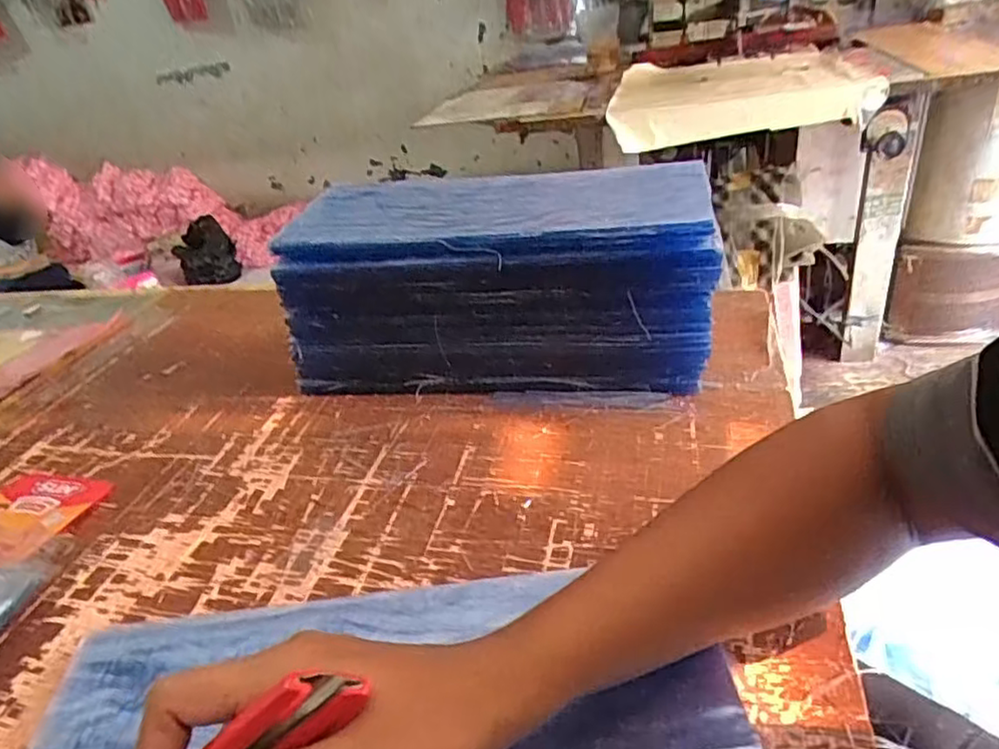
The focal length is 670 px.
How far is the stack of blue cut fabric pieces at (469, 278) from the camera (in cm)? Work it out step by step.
Edge pixels: (272, 272), (722, 272)
Actual size: about 42.3 cm
Size in pixels = 722 - 272 = 450 px
Distance from the camera = focal length * actual size / size in pixels = 670 * 42.3 / 450 = 63.0 cm
